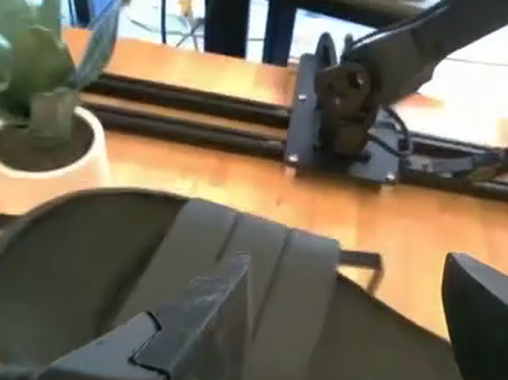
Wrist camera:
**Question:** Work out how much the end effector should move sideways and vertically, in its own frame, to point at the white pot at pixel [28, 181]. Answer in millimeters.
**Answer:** 234 to the left, 75 down

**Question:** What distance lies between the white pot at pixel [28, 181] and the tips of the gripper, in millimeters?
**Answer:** 374

